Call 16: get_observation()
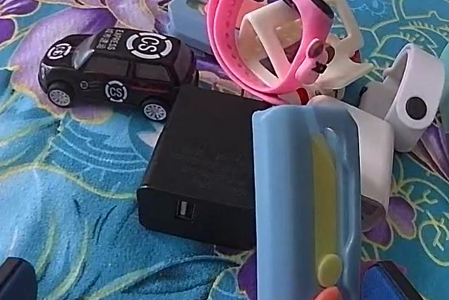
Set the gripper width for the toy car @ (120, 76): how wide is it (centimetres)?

~3.6cm

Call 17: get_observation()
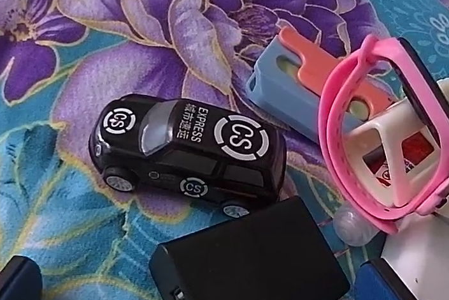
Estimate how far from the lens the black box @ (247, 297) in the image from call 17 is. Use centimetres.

~10.4cm

